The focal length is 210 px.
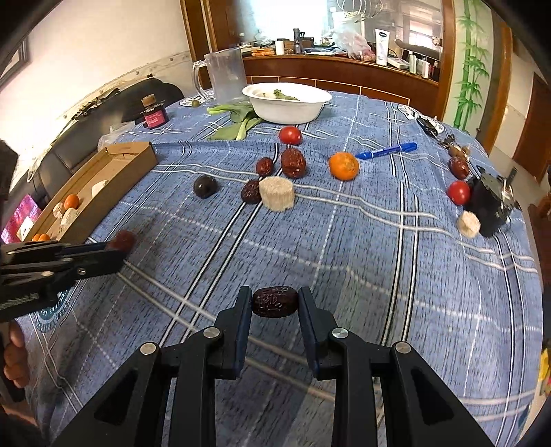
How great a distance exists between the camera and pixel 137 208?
228mm

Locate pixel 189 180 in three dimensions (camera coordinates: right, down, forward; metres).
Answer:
(-0.102, -0.070, 0.243)

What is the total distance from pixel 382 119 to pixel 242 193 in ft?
1.06

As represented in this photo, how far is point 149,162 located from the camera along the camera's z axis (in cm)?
27.4

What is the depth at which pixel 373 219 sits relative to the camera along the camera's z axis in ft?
0.59

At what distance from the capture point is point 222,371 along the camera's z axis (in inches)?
2.52

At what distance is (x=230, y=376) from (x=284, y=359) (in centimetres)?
6.5

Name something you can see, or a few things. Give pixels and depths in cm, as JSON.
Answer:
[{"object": "dark date", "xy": [274, 302], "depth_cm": 11.2}]

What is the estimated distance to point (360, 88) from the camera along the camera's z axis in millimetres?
631

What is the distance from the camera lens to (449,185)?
0.653ft

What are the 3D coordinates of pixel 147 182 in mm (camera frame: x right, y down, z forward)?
(-182, -81, 263)

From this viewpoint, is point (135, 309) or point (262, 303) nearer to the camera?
point (262, 303)

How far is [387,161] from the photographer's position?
23.7cm

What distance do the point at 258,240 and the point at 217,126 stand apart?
0.28 metres

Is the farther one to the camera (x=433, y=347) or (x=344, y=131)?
(x=344, y=131)

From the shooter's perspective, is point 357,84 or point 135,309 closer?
point 135,309

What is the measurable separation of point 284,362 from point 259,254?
0.285 ft

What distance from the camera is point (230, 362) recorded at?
0.07 meters
